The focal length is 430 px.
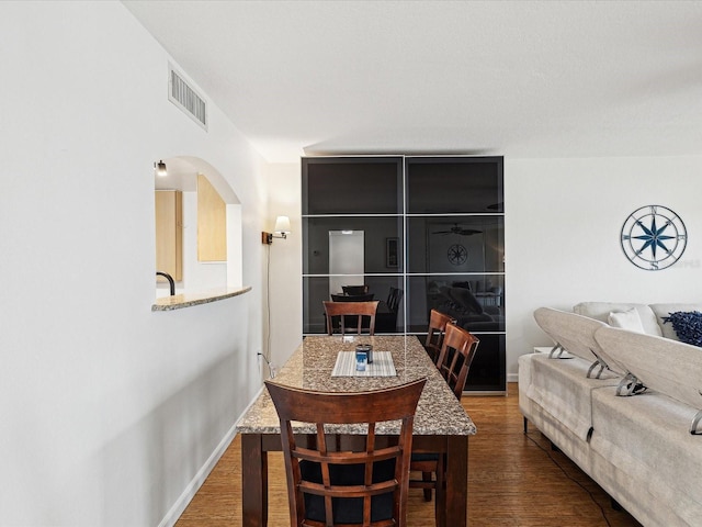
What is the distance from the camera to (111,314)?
1704mm

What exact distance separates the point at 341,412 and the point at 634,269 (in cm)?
475

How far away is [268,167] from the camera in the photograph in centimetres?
482

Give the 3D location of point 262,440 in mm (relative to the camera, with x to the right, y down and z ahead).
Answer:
(-298, 597, 1461)

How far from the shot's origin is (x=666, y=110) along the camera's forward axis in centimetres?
320

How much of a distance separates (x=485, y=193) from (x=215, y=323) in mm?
2912

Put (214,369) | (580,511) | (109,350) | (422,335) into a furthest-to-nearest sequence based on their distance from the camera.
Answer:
(422,335), (214,369), (580,511), (109,350)

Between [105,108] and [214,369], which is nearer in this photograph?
[105,108]

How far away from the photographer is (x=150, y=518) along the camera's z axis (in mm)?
2004

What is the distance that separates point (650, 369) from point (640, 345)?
0.10 metres

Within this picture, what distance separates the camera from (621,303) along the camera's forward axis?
439 centimetres

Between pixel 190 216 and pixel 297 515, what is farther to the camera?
pixel 190 216

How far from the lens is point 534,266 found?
4.79 meters

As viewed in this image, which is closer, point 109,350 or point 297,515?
point 297,515

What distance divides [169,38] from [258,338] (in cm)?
287

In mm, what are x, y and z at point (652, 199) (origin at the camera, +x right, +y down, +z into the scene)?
(3274, -698, 4715)

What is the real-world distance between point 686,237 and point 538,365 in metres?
3.01

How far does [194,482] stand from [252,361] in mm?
1593

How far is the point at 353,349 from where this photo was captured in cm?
269

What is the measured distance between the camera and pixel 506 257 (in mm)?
4777

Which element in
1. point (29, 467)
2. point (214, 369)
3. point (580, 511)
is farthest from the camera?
point (214, 369)

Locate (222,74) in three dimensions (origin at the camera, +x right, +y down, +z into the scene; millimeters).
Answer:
(-739, -1085, 2486)

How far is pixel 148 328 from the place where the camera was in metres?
1.99
